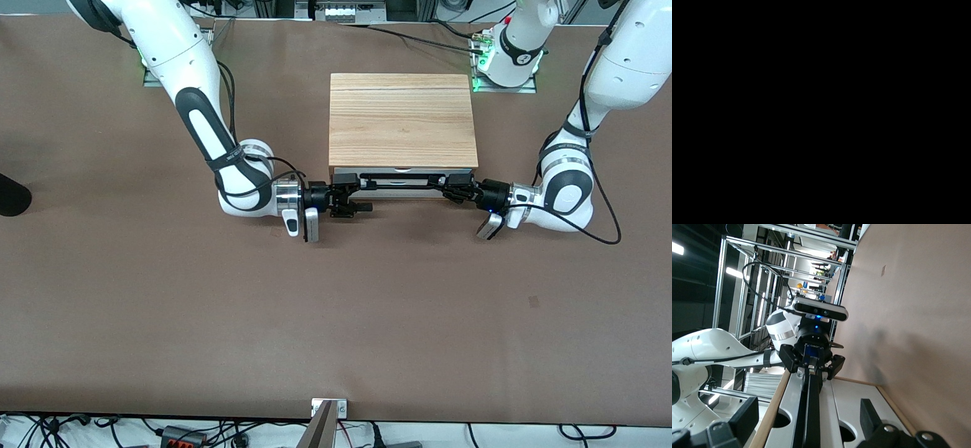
Is the robot's tool lined up with the bar near 812,411, allowing 2.8 cm of error?
Yes
What's the distance to the bar near 812,411 from the camera position in cm? Round it. Leave out the unit.
18
